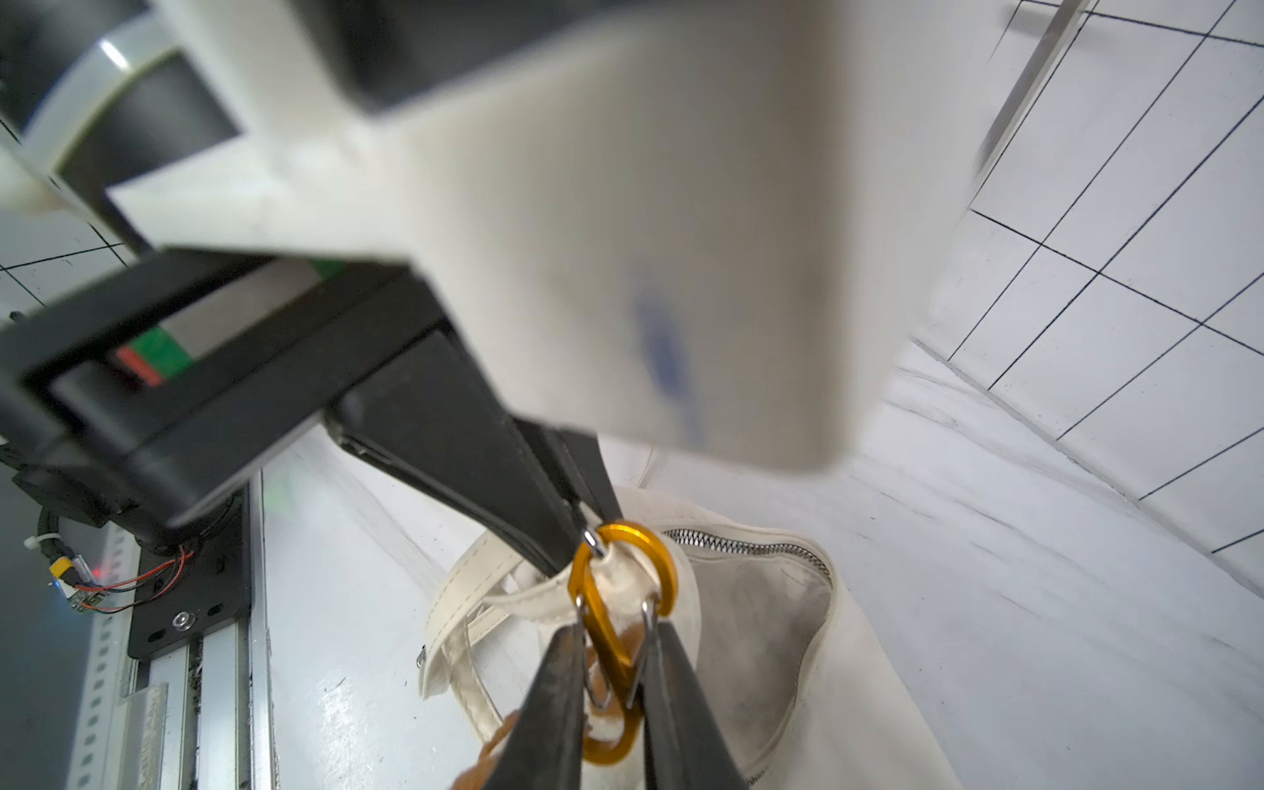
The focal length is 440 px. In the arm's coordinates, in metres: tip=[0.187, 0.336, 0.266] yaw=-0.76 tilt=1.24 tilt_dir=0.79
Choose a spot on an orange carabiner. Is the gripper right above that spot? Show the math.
Orange carabiner: pixel (625, 670)
Spot straight below the gripper: (618, 648)
Offset right in the picture ≈ 0.002 m
Offset up in the picture ≈ -0.004 m
Picture right, in the arm's axes = (cos(yaw), sin(yaw)) = (cos(-0.76), sin(-0.76)) = (0.725, -0.689)
Picture up, in the arm's axes = (-sin(yaw), cos(yaw)) = (0.689, 0.725)
Move = offset right · picture right + offset up · picture up = 0.002 · (0.725, -0.689) + (-0.004) · (0.689, 0.725) = (-0.001, -0.004) m
Target = tip + move = (0.187, 0.336) + (-0.001, -0.004) = (0.186, 0.332) m
Distance to move = √((-0.001)² + (-0.004)²) = 0.004 m
Lined up (within 0.02 m)? 0.004 < 0.02, so yes
